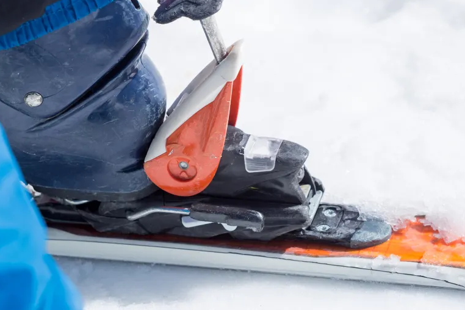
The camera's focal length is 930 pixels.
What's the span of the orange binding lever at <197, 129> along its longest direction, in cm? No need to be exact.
close to 10 centimetres
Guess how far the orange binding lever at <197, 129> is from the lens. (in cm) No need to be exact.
Approximately 56 centimetres.
